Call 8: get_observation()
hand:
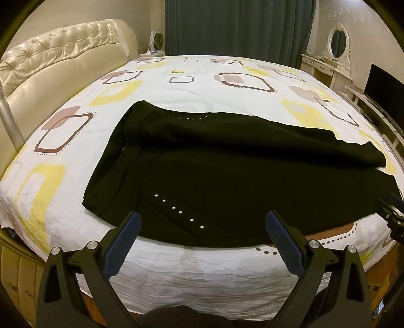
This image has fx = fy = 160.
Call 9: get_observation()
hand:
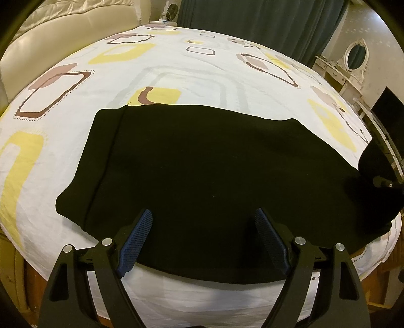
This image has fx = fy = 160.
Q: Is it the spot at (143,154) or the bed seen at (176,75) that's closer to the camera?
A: spot at (143,154)
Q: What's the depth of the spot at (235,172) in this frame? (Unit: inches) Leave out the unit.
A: 6.0
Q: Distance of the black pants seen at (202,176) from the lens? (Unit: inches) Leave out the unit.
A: 5.7
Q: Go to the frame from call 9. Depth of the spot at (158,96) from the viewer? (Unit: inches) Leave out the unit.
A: 9.4
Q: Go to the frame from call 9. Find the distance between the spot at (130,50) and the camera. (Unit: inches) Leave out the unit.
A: 15.4
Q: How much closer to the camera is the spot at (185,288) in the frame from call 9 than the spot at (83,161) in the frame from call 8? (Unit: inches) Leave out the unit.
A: 6.3
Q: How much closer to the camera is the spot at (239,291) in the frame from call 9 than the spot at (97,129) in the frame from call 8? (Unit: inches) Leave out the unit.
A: 9.5
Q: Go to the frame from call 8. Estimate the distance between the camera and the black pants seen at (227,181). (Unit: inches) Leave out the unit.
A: 8.9
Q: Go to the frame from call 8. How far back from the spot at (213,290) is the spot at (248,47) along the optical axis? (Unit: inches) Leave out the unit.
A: 76.4
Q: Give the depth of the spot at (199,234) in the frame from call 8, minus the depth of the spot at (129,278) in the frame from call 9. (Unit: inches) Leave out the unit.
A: 3.2
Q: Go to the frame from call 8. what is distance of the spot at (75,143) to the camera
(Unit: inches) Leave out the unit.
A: 12.1
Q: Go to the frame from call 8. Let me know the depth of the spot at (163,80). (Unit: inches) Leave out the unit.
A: 23.5
